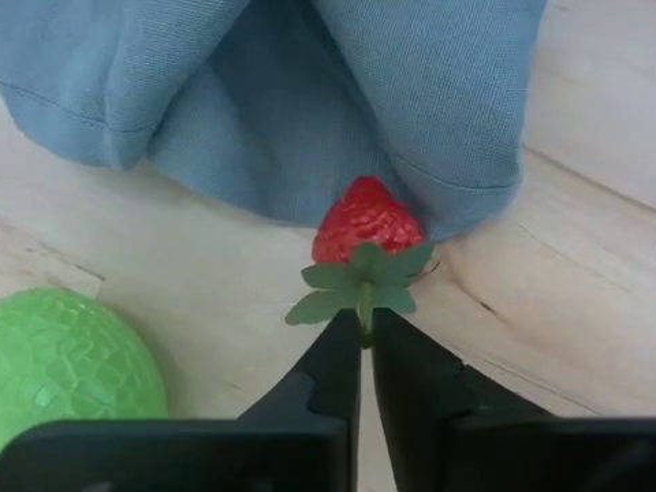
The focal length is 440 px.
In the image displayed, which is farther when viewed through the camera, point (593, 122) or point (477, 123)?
point (593, 122)

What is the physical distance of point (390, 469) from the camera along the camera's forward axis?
0.453ft

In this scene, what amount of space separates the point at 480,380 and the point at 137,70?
0.354ft

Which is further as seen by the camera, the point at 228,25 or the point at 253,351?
the point at 253,351

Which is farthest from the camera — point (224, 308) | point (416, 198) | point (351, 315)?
point (224, 308)

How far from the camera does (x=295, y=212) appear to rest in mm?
146

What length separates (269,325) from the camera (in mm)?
147

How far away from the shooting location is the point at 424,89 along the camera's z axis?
0.107m

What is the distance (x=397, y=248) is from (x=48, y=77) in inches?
4.58

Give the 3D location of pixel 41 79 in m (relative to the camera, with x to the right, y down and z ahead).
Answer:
(-0.088, -0.051, 0.134)

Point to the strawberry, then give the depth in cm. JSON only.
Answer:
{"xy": [361, 224], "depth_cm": 11.8}

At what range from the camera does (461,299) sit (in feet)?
0.454

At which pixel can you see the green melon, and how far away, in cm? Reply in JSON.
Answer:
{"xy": [56, 369], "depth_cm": 11.2}

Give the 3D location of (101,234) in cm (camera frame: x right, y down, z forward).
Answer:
(-8.2, -0.4, 15.9)

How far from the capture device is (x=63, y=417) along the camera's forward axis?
0.355ft

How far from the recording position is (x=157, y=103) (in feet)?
0.382

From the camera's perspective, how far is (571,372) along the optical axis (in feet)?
0.432

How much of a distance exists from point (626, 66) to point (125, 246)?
175 mm

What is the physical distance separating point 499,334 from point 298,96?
0.099 metres

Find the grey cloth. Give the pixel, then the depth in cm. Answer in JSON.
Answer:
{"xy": [293, 94], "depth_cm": 14.6}
